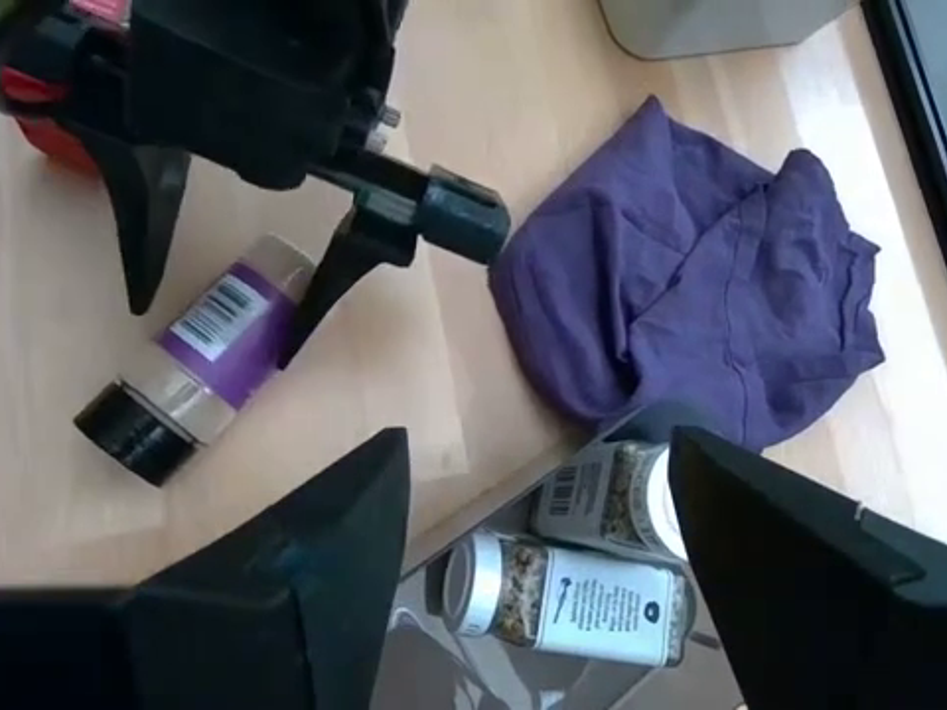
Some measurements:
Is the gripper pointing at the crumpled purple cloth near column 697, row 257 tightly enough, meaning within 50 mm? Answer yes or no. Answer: no
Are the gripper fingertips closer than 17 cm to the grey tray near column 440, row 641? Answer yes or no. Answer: no
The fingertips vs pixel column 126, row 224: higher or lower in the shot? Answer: lower
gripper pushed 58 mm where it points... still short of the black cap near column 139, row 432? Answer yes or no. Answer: yes
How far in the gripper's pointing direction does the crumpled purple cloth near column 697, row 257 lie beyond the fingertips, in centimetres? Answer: 27.2 cm
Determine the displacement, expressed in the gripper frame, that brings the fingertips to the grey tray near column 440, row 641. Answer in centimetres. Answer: 2.8 cm to the left; 17.7 cm down; 13.7 cm forward
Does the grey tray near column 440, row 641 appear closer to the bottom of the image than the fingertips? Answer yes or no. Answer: yes
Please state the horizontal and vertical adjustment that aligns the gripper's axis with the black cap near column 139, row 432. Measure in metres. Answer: 0.142 m to the left; 0.059 m down
